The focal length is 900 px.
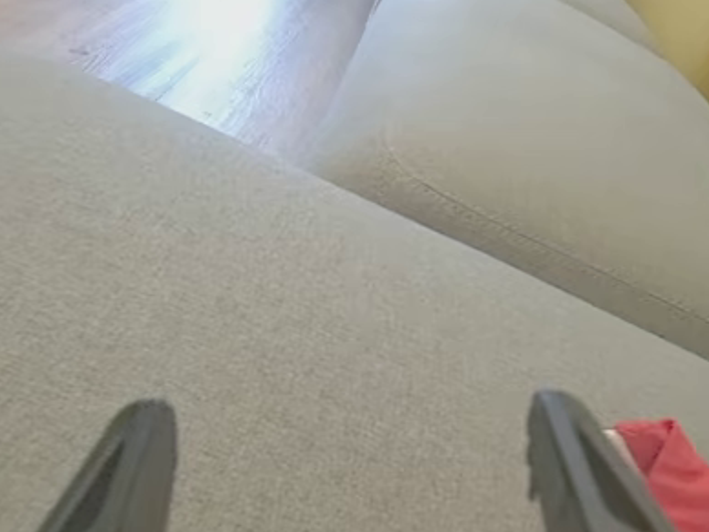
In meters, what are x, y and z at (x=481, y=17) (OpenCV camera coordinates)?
(0.158, -0.308, 1.149)

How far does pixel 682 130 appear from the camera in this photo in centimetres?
109.2

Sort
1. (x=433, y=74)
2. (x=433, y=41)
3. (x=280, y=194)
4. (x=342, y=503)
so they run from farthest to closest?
(x=433, y=41), (x=433, y=74), (x=280, y=194), (x=342, y=503)

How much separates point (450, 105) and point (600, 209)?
0.516ft

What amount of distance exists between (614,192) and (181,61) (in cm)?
107.9

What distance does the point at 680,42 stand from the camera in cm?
192.9

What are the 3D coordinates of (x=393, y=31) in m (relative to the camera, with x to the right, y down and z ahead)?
(0.044, -0.263, 1.041)

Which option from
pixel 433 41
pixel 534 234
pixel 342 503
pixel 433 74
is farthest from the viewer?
pixel 433 41

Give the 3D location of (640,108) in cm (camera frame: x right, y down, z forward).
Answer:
(34.2, -18.6, 109.2)

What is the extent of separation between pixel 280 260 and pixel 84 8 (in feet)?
4.600

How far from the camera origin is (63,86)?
0.466 m

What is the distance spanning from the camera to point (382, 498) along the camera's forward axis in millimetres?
274

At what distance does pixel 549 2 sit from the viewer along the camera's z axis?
1518mm

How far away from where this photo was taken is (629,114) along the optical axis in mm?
1024

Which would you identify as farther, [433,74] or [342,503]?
[433,74]

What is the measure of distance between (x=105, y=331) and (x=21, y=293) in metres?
0.030

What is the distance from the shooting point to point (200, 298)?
12.86 inches

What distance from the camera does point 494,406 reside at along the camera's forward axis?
343 millimetres

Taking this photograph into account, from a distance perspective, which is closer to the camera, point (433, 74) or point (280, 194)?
point (280, 194)

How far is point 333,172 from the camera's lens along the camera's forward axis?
2.370 ft

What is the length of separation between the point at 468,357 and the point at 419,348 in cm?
2.3

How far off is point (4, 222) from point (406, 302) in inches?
6.59

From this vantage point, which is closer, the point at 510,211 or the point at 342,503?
the point at 342,503
